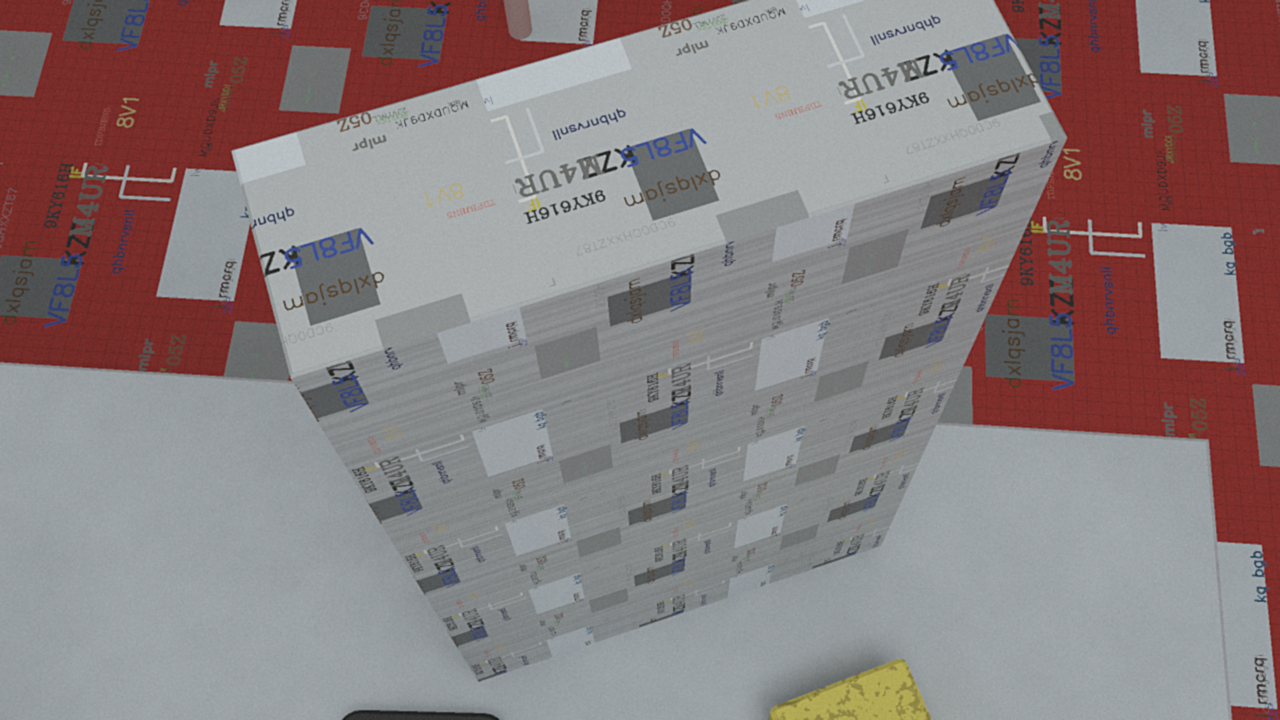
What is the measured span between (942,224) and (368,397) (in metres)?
0.139

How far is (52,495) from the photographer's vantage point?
635mm

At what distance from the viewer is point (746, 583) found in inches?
23.57

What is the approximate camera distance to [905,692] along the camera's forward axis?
56.2cm

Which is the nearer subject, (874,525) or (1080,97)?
(874,525)

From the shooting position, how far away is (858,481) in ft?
1.699

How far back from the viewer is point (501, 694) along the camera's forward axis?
1.958ft

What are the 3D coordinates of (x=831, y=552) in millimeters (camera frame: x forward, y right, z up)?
(599, 79, -79)

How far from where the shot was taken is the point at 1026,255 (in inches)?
62.99

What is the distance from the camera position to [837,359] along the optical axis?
40.2 cm

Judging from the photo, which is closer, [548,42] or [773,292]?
[773,292]

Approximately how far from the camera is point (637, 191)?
1.053ft

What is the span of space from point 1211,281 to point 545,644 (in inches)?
47.85

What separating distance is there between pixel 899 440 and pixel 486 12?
1.359 m

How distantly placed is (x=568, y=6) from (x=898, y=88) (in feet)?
4.820

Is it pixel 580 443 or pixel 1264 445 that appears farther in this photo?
pixel 1264 445

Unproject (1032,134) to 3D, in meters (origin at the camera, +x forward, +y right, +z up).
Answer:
(0.325, 0.087, 0.050)
